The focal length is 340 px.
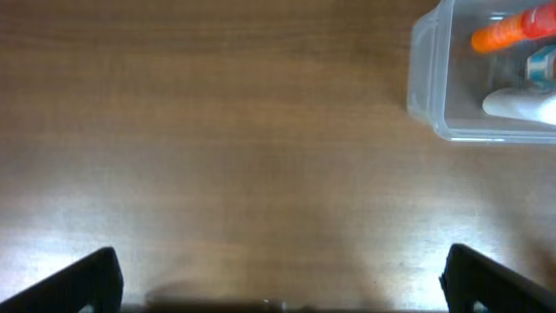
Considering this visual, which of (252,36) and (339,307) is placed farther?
(339,307)

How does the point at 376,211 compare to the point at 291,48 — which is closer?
the point at 291,48

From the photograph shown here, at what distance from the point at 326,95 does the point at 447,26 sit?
14.0cm

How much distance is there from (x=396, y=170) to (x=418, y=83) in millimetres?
101

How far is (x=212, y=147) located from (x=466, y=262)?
1.074ft

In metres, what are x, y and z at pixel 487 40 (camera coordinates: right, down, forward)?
(0.216, -0.119, 0.333)

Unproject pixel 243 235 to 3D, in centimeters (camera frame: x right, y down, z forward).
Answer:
(-4.1, 9.4, 40.3)

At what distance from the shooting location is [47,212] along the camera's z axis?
1.322 ft

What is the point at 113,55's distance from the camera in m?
0.371

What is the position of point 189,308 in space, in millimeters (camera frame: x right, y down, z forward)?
(-109, 188, 421)

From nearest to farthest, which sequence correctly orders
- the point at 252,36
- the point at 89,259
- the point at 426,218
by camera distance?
1. the point at 89,259
2. the point at 252,36
3. the point at 426,218

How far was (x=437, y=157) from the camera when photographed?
382 mm

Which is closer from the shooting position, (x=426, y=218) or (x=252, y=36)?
(x=252, y=36)

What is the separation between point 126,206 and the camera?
0.399 metres

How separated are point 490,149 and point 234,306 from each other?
0.359 m

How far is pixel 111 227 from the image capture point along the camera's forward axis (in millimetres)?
404

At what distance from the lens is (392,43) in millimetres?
362

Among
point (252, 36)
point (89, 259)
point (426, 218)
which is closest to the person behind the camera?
point (89, 259)

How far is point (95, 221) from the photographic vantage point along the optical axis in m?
0.403

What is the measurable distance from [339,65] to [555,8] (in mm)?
190

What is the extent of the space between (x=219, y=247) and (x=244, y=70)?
0.210 metres

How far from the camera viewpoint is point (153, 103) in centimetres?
37.8

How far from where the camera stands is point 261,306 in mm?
419
